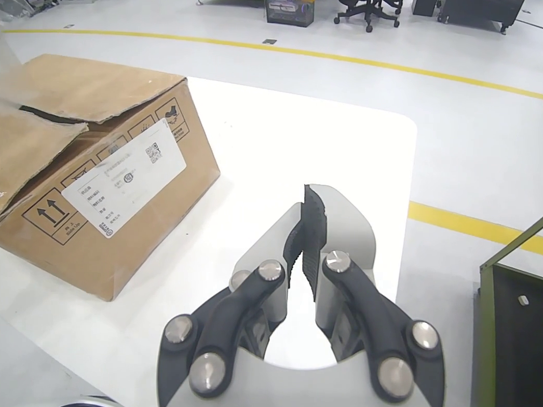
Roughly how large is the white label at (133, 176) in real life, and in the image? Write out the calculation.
True span ≈ 12.8 cm
Opposite edges: (84, 216), (176, 143)
Span in the image = √((176 − 84)² + (216 − 143)²) = 117 px
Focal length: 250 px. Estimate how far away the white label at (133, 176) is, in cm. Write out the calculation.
Distance from the camera = focal length × true span / span in the image = 250 × 12.8 / 117 = 27.4 cm
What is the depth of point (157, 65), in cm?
203.0
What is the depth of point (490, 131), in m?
1.527
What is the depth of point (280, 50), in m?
2.205
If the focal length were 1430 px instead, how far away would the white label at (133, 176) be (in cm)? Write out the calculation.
Distance from the camera = focal length × true span / span in the image = 1430 × 12.8 / 117 = 156.4 cm
